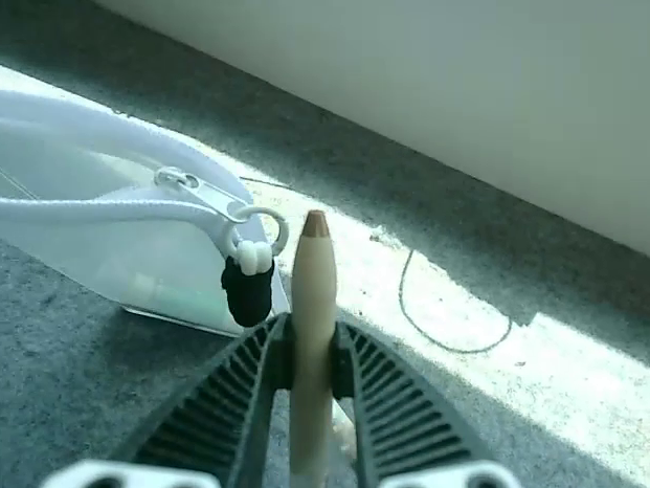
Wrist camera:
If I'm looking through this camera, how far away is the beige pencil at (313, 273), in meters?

I'd estimate 0.117 m.

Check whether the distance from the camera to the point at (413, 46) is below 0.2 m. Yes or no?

no

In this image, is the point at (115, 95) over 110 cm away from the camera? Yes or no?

no

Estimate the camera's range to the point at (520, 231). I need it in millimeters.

About 437 mm.

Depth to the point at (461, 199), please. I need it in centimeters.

45.6 cm, roughly.

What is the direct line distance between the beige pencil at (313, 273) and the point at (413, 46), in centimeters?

approx 35.8 cm

